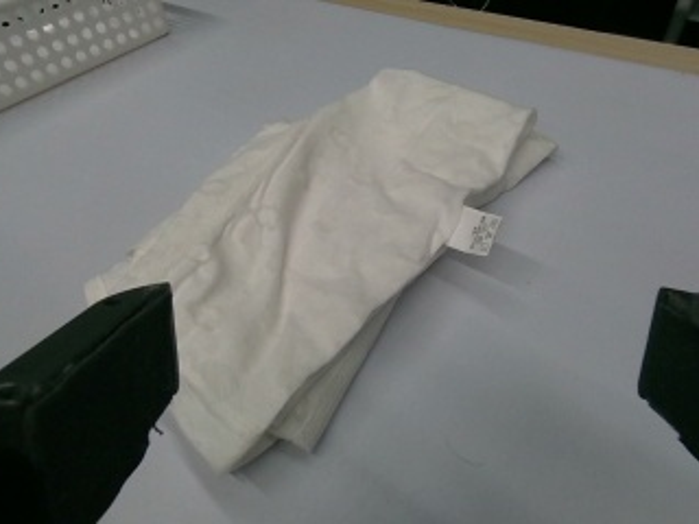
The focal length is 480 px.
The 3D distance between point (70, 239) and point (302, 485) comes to 207mm.
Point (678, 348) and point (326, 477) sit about 135mm from each other.
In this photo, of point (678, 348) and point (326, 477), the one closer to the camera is point (678, 348).
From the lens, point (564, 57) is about 364mm away.
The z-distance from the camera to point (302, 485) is 175mm.
